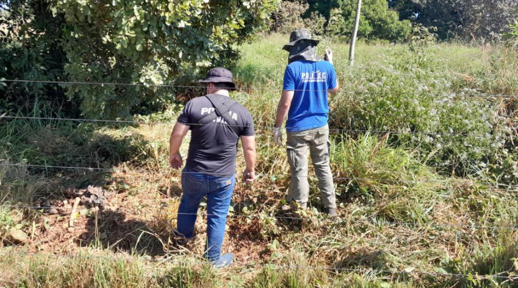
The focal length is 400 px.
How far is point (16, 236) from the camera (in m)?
3.992
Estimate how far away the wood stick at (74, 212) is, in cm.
441.0
